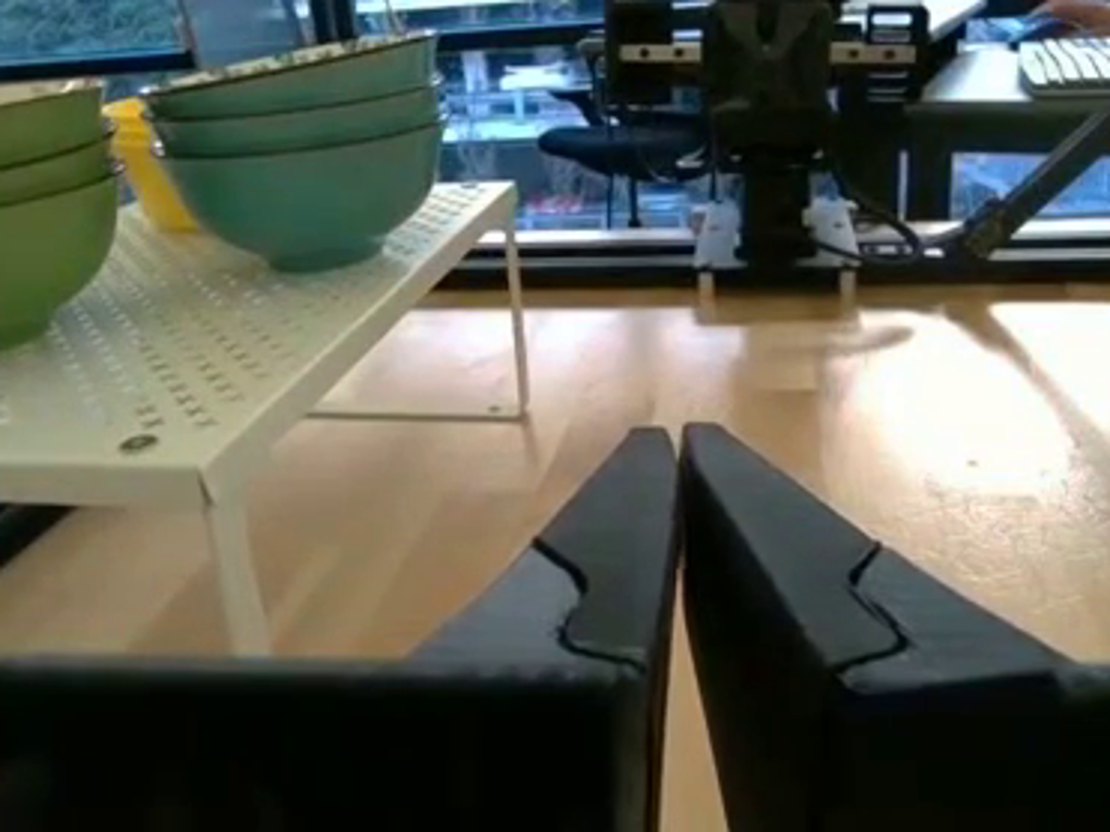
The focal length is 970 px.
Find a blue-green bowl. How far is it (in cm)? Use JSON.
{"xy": [198, 139], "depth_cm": 34.3}
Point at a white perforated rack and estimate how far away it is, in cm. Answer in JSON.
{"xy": [133, 414], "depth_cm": 26.8}
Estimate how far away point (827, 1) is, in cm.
59.3
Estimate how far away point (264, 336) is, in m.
0.32
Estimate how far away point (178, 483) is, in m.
0.24
